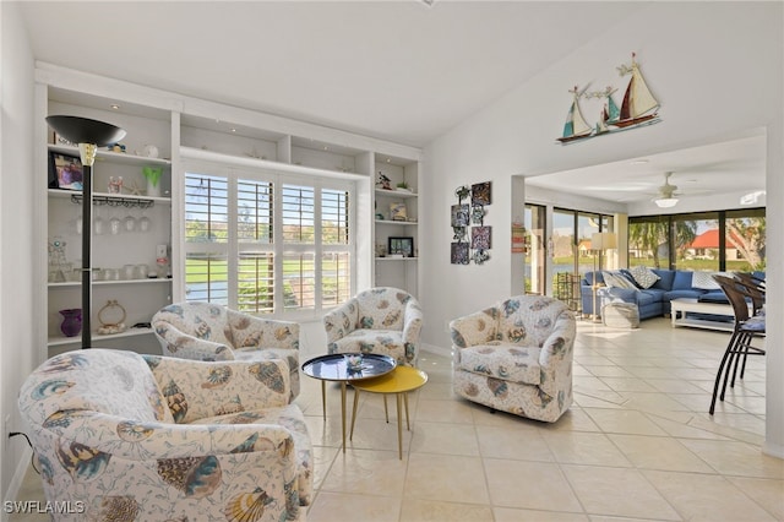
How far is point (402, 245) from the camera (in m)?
5.041
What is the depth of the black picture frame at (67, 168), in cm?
279.7
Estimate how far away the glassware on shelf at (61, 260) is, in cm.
289.1
